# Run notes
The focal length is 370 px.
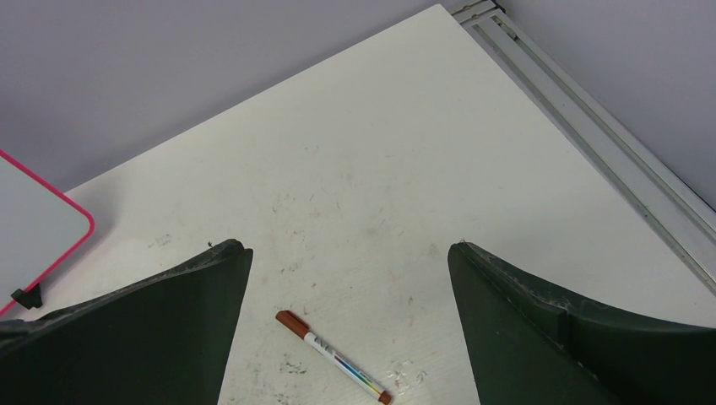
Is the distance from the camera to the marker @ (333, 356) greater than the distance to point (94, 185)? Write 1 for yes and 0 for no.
0
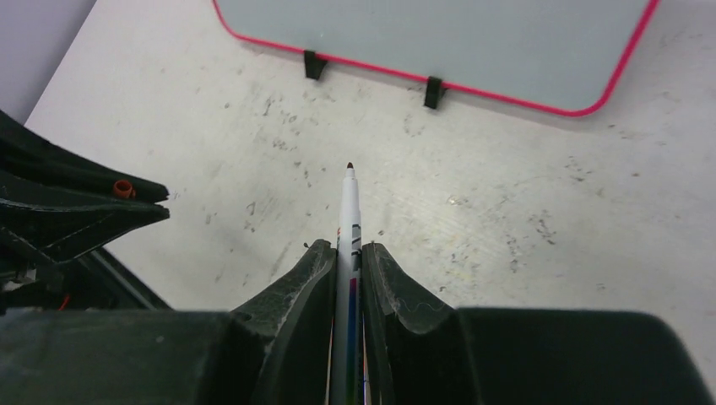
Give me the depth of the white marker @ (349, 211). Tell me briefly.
The depth is 6.1 in.
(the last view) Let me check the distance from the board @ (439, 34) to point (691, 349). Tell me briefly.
My estimate is 12.2 in.
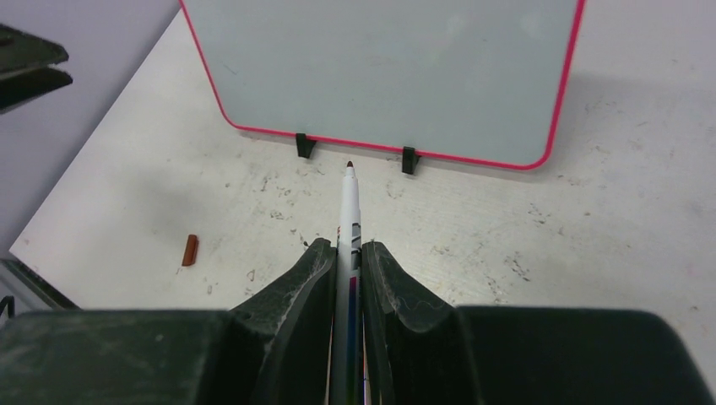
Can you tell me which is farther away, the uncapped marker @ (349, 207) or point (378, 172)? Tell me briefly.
Point (378, 172), it's more distant.
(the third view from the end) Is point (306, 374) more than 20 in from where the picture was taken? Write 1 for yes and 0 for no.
0
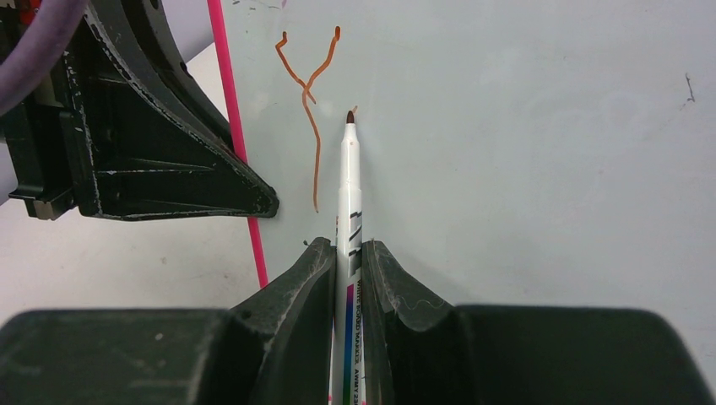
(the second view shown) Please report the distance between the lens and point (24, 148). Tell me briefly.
Somewhere near 8.8 in.
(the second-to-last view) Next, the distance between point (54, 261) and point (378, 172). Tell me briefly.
Somewhere around 21.0 in.
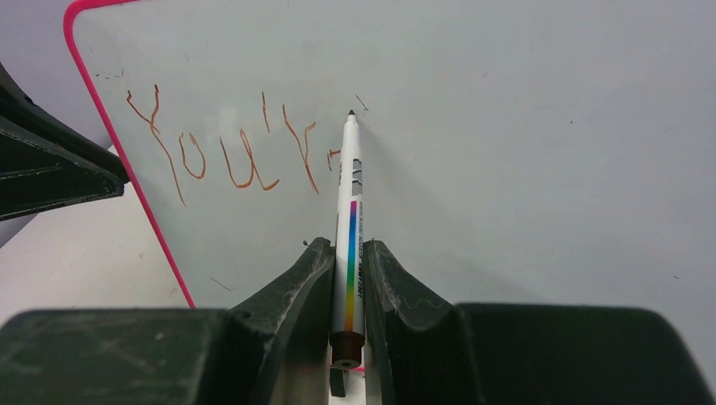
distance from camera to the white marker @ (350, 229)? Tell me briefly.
Estimated at 5.3 in.
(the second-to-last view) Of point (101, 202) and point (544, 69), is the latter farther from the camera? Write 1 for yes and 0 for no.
0
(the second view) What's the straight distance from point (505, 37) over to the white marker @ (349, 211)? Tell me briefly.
About 8.7 in.
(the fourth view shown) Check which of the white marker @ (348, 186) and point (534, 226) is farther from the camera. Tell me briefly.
I'd go with point (534, 226).
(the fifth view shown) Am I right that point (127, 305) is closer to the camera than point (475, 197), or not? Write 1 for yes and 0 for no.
0
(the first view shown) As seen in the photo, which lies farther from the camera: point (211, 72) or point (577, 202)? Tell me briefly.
point (211, 72)
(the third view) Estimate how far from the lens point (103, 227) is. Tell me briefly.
22.2 in or so.
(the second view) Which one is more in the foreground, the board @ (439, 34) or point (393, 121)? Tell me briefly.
Looks like the board @ (439, 34).
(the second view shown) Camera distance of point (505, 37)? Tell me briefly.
Looks like 11.2 in.
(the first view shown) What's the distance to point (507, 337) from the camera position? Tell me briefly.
Approximately 3.7 in.
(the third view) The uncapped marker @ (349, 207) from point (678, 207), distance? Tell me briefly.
It's about 13.3 in.
